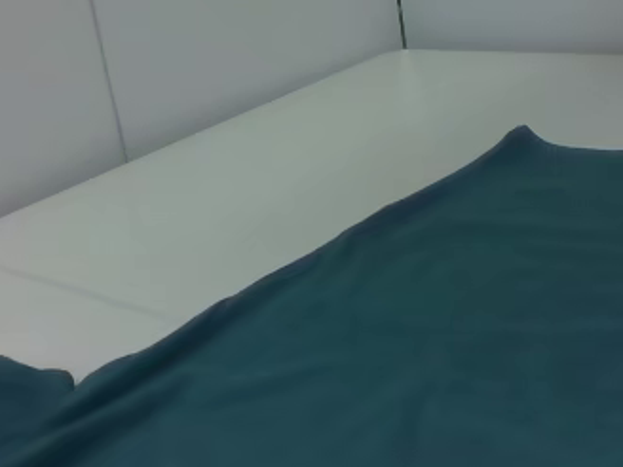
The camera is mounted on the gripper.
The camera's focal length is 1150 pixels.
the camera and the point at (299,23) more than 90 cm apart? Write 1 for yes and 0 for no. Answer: 1
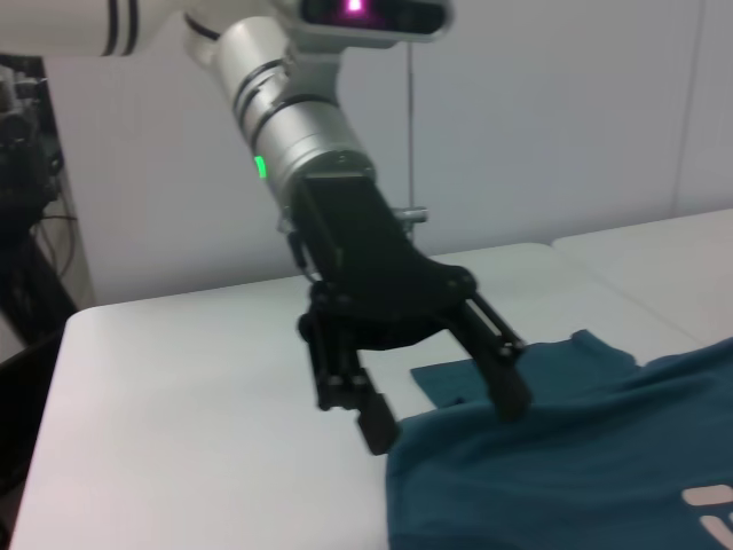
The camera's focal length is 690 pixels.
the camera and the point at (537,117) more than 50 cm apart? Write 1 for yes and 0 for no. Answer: 1
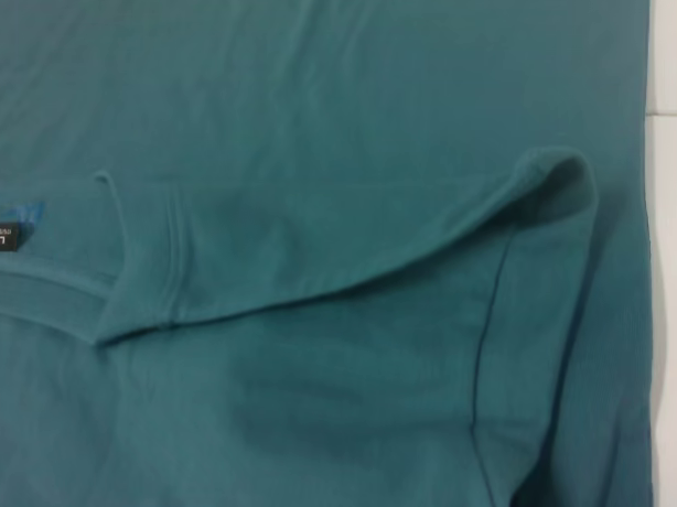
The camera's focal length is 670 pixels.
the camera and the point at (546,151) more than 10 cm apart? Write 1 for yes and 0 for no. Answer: 1
